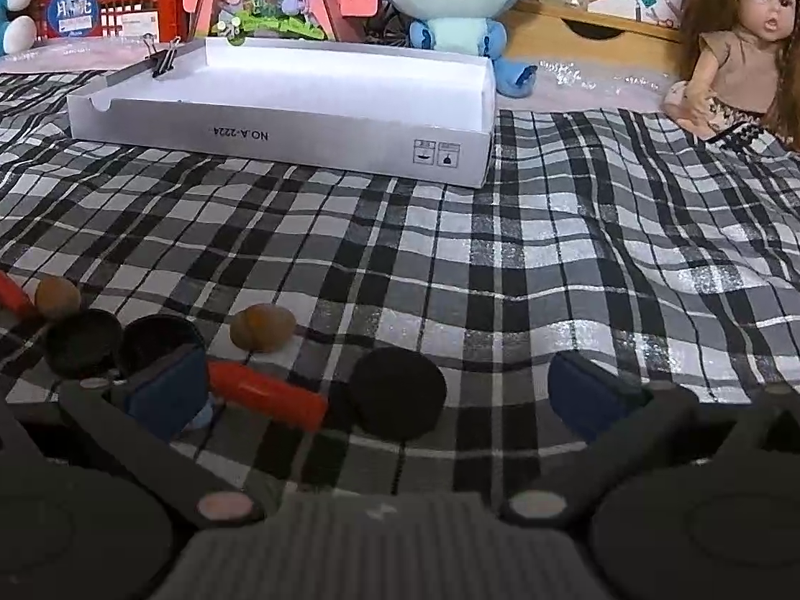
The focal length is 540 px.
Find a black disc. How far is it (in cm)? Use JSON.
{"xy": [396, 391], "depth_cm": 17.5}
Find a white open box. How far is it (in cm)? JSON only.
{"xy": [283, 138], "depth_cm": 32.2}
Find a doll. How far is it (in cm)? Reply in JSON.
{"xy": [749, 52], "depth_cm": 44.1}
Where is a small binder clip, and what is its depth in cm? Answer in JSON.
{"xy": [164, 59], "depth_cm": 45.6}
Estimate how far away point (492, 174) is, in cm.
34.3
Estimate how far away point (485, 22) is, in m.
0.502
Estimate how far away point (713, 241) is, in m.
0.280
